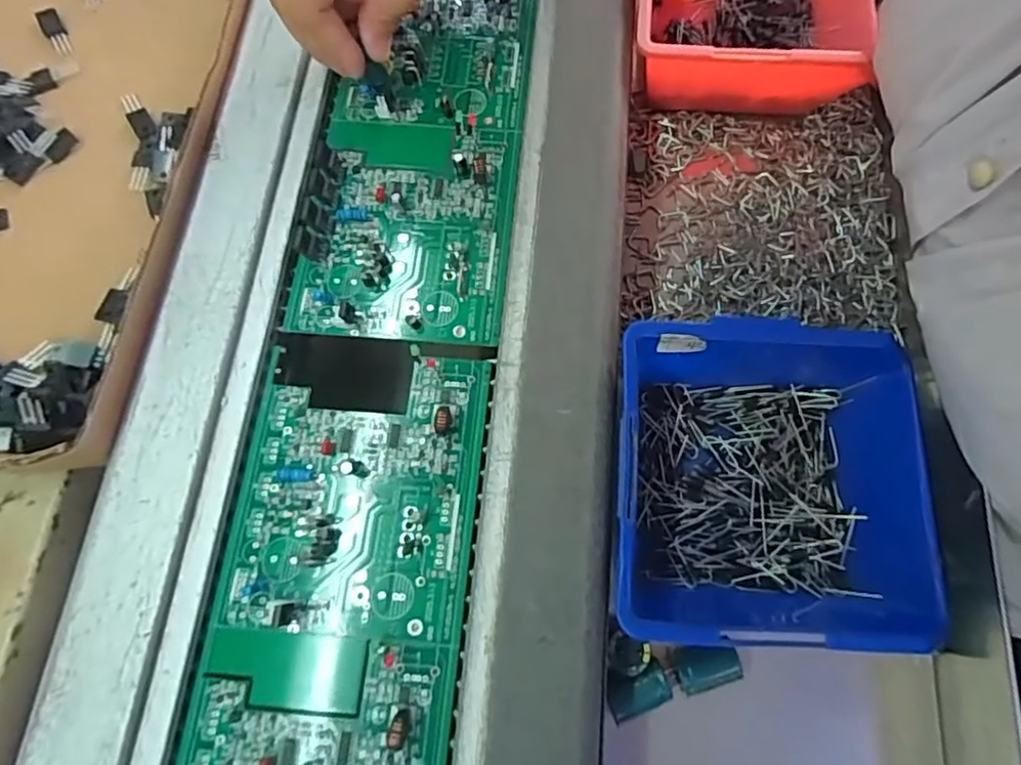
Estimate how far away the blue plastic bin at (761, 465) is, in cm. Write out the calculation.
Opposite edges: (780, 319), (780, 645)
Real size ≈ 14.0 cm
Apparent size = 645 - 319 = 326 px
Focal length ≈ 620 px
Depth = focal length × real size / apparent size = 620 × 14.0 / 326 = 26.6 cm
